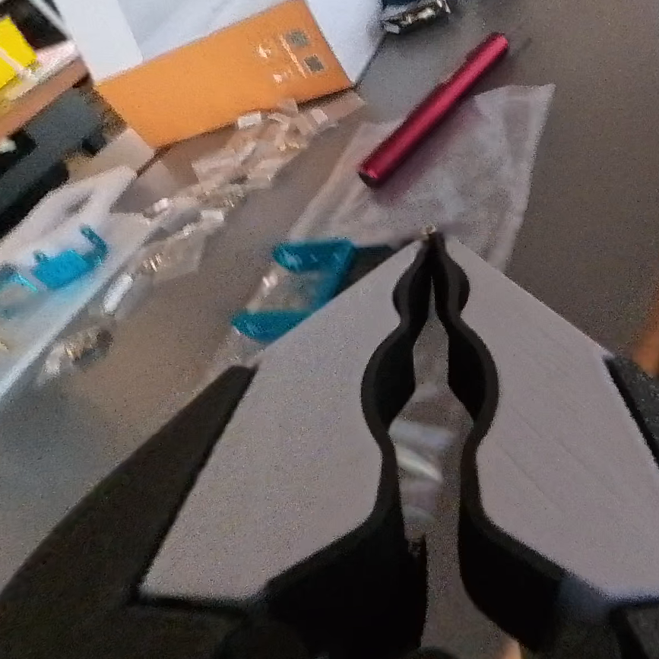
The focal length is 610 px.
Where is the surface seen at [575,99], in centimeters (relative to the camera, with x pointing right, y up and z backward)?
(16.1, 14.9, -36.6)

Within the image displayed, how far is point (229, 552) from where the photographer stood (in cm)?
7.2

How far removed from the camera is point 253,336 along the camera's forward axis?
1.204 ft

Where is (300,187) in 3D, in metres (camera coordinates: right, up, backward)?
(-0.017, 0.113, -0.486)

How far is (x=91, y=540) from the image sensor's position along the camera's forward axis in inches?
2.98

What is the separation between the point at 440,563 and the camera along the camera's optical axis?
0.23 m

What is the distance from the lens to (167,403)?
1.278ft

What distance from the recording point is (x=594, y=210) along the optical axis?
11.69 inches

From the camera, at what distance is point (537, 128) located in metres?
0.36

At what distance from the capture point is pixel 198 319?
17.10 inches

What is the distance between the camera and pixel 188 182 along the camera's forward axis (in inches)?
24.02
